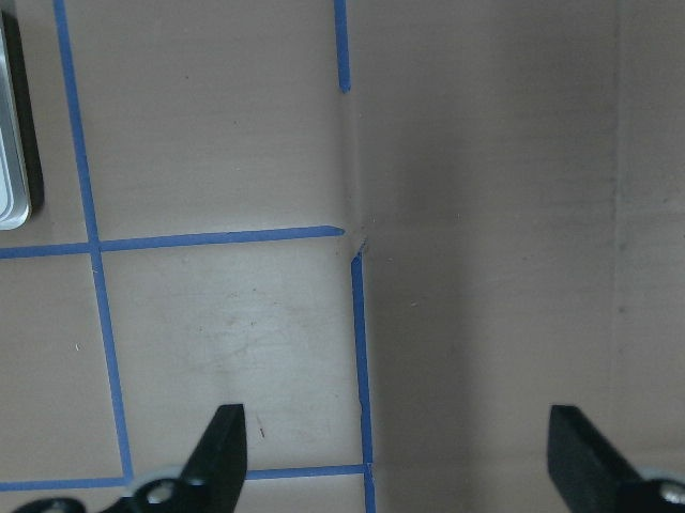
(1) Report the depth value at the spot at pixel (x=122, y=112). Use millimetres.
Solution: 431 mm
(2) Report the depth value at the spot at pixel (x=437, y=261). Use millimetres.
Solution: 452 mm
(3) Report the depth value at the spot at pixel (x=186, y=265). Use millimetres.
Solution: 452 mm
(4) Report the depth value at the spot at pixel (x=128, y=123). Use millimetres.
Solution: 433 mm
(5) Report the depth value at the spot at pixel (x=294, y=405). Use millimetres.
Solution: 473 mm
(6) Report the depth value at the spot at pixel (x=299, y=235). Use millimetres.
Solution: 448 mm
